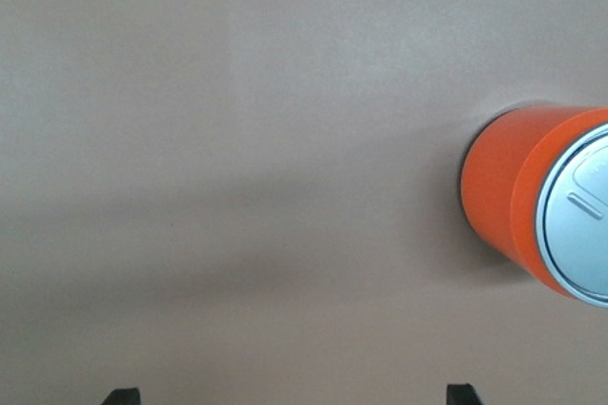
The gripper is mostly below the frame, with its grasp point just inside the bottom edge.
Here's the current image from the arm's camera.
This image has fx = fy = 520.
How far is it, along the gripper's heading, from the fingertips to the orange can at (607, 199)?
26.4cm

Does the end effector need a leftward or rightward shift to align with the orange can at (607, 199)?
right

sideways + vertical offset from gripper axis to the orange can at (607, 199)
right: 24.3cm, up: 3.4cm

